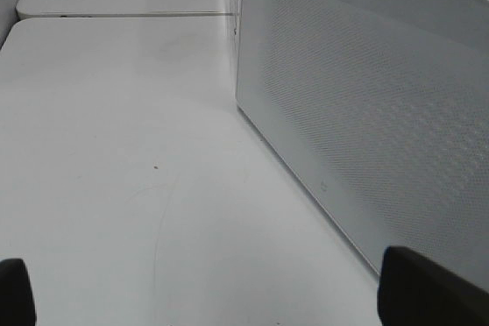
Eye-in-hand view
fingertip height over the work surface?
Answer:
Approx. 24.2 cm
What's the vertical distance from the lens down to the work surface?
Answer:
Approx. 35.4 cm
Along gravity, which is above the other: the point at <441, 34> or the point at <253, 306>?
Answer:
The point at <441, 34>
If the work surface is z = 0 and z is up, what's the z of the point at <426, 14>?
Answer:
Approx. 22.2 cm
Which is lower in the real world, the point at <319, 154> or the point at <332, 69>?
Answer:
The point at <319, 154>
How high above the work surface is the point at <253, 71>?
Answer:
Approx. 7.1 cm
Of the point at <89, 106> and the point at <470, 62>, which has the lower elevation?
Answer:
The point at <89, 106>
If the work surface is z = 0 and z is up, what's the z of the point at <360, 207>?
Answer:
Approx. 5.0 cm
